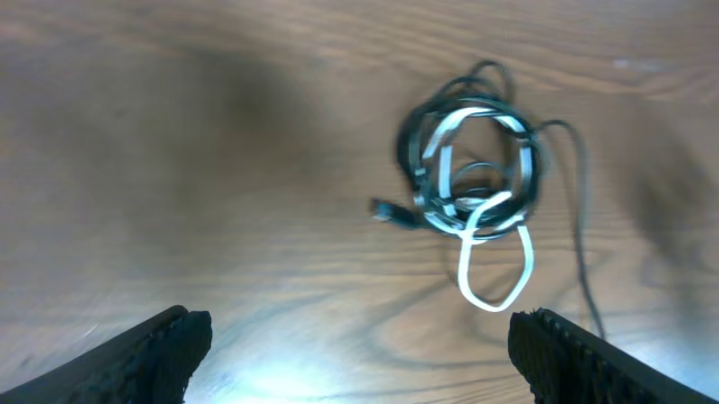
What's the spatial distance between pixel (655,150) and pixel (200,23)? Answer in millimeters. 512
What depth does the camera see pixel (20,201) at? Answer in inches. 8.5
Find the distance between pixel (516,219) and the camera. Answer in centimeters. 31.4
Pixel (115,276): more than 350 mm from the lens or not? No
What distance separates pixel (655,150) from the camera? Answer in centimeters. 44.0
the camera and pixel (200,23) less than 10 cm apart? No
